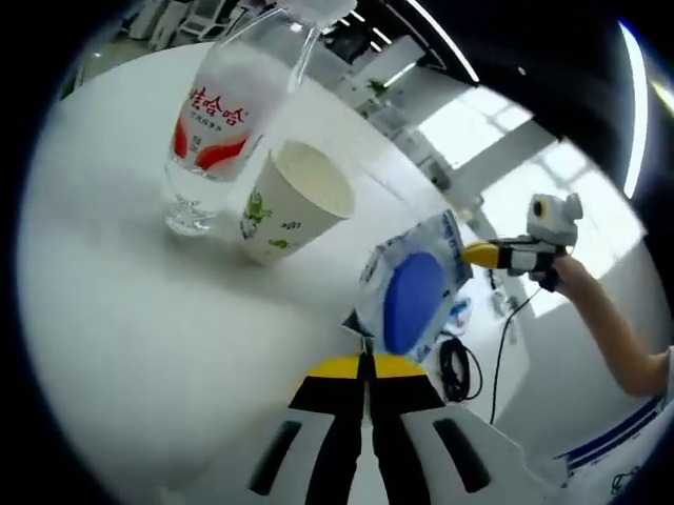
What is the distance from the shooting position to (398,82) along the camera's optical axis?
4.228 meters

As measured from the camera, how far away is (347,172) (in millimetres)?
383

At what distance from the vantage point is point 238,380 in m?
0.108

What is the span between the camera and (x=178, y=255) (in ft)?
0.379

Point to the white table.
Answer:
[125,317]

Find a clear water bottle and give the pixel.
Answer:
[220,117]

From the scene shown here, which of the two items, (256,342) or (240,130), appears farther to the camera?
(256,342)

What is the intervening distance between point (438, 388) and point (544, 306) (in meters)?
2.241

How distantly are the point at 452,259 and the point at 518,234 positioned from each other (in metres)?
2.492

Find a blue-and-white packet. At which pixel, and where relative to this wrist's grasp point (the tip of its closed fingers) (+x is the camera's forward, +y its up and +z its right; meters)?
[410, 288], offset (0.055, 0.026, 0.045)

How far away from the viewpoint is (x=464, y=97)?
2994 millimetres

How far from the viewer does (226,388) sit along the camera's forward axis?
0.100 metres

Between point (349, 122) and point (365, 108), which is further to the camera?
point (365, 108)

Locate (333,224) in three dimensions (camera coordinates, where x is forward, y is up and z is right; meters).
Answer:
(0.142, 0.022, -0.017)

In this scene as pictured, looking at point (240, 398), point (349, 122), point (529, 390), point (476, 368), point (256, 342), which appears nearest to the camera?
point (240, 398)

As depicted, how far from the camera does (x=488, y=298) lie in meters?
0.789

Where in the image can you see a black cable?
[455, 368]

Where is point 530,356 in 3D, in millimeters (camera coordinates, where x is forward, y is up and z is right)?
(1554, -950, 1676)

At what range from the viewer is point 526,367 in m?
0.950

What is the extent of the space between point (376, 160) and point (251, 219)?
0.517m

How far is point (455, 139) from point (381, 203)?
11.416ft

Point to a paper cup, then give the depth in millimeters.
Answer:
[290, 200], 120 millimeters
